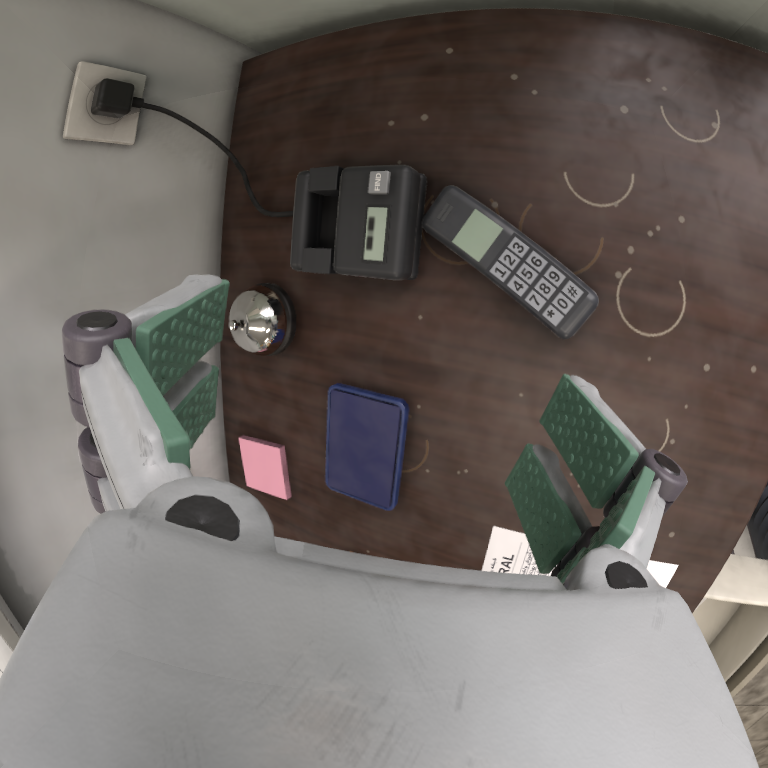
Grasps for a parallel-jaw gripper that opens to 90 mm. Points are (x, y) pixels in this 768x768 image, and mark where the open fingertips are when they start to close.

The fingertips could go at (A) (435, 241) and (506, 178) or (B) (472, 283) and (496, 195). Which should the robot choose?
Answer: B

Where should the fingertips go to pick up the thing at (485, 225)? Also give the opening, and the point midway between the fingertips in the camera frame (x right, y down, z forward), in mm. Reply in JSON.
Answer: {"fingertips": [[486, 290], [535, 226]], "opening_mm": 70, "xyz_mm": [105, -104, 304]}

